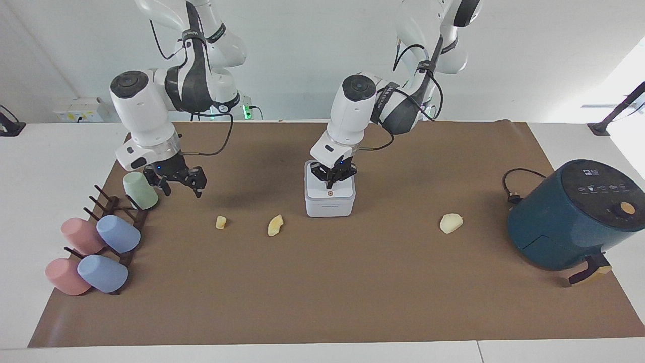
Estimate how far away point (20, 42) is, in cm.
157.1
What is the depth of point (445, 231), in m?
0.964
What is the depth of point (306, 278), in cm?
87.8
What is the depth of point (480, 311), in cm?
83.1
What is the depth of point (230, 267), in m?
0.891
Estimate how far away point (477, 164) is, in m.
1.129
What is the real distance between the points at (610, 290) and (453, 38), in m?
0.893
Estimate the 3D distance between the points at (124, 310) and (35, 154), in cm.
74.0
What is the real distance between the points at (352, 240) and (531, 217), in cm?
50.4
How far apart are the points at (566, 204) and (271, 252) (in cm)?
78.1
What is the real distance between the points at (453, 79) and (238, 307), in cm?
172.7
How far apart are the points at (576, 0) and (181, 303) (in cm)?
214.7
